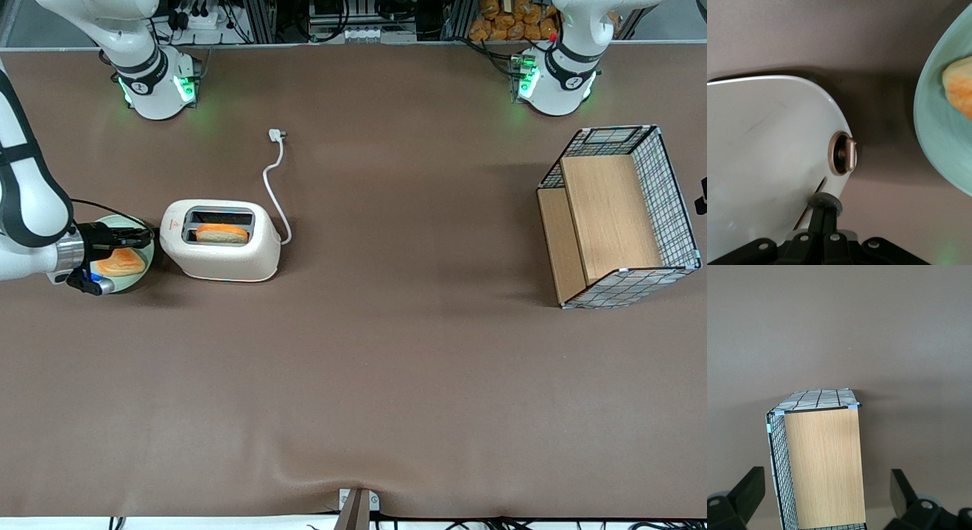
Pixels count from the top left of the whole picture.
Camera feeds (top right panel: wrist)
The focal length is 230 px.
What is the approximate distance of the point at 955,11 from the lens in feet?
0.469

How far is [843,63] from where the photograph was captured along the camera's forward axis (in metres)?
0.198

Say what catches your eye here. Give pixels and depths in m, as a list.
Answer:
- round knob (844, 154): 0.204 m
- small grey toaster button (825, 202): 0.156 m

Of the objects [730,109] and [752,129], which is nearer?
[752,129]

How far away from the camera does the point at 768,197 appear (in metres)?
0.142

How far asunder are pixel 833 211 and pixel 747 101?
111mm

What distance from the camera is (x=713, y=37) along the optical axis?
0.237 m

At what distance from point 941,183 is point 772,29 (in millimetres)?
226

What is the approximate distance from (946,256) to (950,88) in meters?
0.300

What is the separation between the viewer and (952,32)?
0.421ft

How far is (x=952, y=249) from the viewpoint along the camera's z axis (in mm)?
321

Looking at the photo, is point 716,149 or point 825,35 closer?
point 716,149

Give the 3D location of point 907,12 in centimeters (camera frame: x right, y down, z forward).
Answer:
(4.5, -8.0, 15.4)

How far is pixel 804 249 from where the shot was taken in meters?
0.100

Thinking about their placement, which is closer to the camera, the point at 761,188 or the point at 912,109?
the point at 761,188

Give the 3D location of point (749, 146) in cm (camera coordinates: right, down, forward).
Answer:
(-5.9, 0.9, 15.1)

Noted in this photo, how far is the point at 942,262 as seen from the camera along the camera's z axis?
0.356 m

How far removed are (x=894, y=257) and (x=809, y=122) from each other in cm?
11.6
